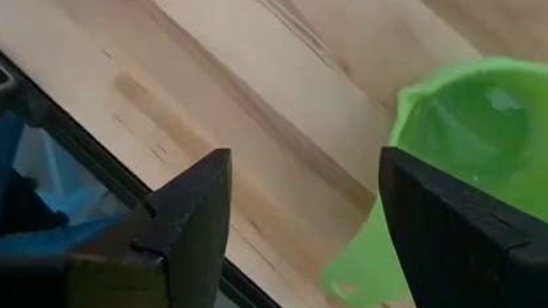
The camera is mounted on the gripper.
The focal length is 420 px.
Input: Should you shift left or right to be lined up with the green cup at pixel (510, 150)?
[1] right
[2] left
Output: 1
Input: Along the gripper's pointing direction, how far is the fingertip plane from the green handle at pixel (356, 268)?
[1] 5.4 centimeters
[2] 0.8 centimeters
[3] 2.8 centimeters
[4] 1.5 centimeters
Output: 1
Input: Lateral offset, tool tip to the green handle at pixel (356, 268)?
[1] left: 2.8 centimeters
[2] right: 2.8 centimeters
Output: 2
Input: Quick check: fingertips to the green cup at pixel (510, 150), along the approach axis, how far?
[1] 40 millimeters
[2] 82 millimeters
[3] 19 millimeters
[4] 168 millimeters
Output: 2
